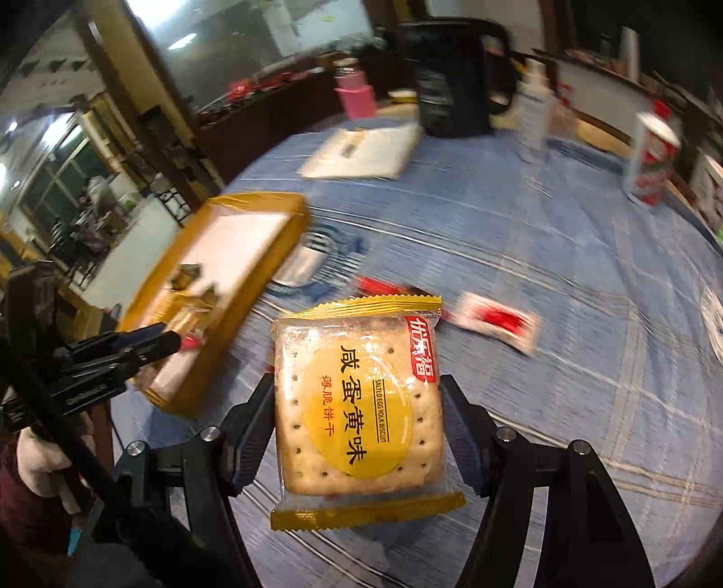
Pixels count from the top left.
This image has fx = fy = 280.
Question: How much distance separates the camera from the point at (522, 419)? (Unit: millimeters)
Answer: Roughly 176 millimeters

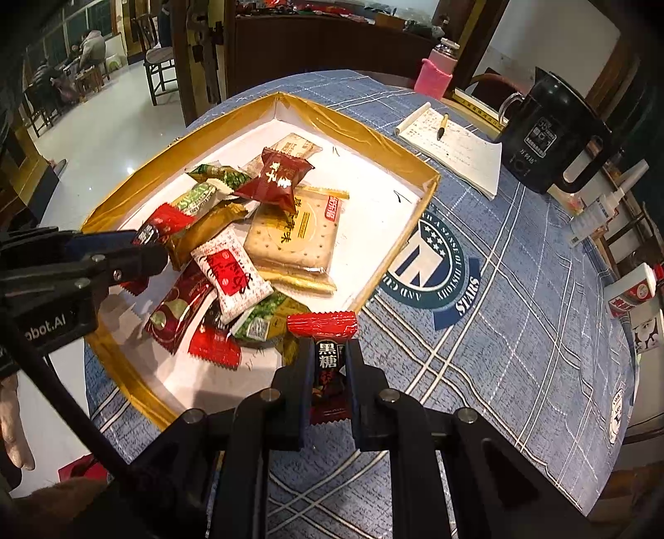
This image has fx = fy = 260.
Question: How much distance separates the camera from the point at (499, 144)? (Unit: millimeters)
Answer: Roughly 359 millimeters

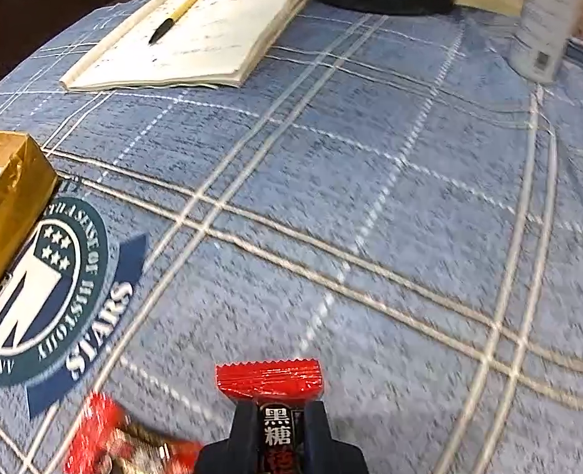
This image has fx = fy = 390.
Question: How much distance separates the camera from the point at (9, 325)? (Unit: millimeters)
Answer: Roughly 163 millimeters

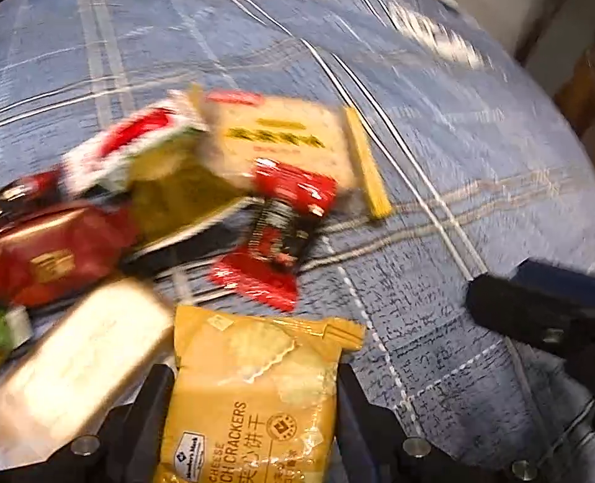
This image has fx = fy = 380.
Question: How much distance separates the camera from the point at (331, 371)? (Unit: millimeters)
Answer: Roughly 107 millimeters

